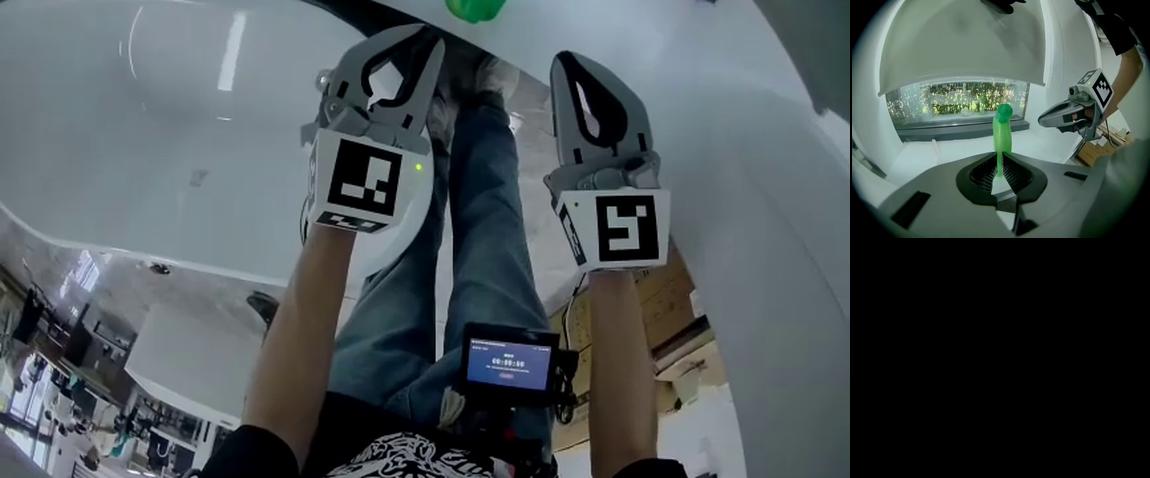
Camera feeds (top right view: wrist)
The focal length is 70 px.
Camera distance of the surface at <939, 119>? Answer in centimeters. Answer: Around 41.3 centimeters.
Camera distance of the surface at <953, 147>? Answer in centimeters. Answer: Around 29.7 centimeters.
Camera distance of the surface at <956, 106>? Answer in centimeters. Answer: Around 44.7 centimeters.
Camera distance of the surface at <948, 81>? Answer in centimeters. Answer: Around 36.6 centimeters.
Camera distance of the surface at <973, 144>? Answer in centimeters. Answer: Around 33.9 centimeters.
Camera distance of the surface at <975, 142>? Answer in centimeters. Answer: Around 35.8 centimeters.
